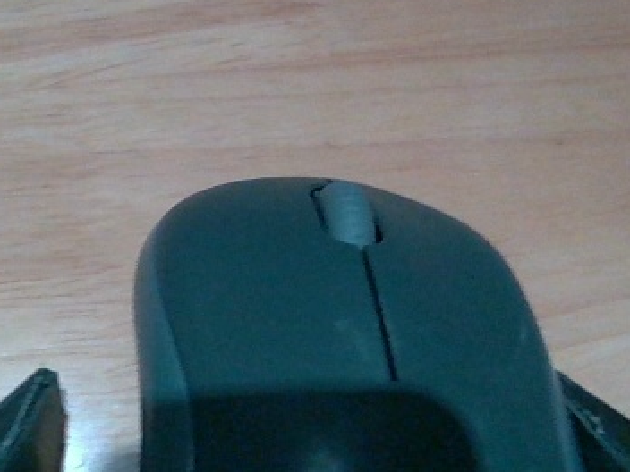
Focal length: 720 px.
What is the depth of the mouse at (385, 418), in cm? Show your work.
Real size ~ 5.1 cm
Endpoints: (142, 418), (566, 418)
Size in pixels = 566 - 142 = 424 px
Depth = focal length * real size / size in pixels = 720 * 5.1 / 424 = 8.7 cm
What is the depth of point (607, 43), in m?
0.171
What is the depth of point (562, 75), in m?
0.163
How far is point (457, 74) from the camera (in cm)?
15.8
